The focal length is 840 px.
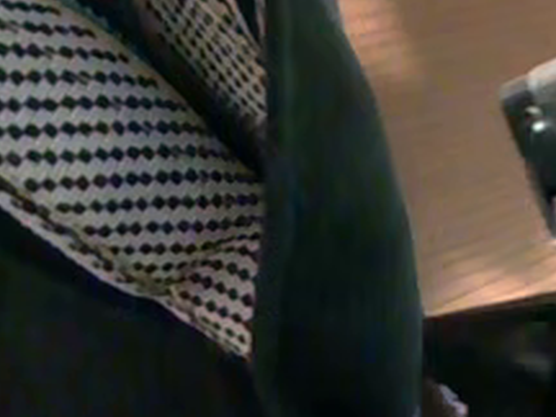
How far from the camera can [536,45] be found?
28.6 centimetres

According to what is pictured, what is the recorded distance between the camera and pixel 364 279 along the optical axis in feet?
0.30

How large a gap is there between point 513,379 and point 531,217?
12.9cm

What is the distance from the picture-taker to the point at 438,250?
275mm

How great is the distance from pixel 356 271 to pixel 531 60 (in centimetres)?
21.8

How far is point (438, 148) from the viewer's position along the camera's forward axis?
10.69 inches

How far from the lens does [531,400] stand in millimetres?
171

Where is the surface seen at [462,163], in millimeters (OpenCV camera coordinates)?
(62, -15, 276)

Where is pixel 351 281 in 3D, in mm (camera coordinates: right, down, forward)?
(8, 8, 92)

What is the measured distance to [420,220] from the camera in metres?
0.27

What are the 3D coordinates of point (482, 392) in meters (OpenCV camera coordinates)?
(0.045, 0.040, 0.182)

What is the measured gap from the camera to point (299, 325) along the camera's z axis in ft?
0.29

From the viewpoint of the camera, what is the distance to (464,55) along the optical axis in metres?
0.27

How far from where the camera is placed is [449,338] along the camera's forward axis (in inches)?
7.72
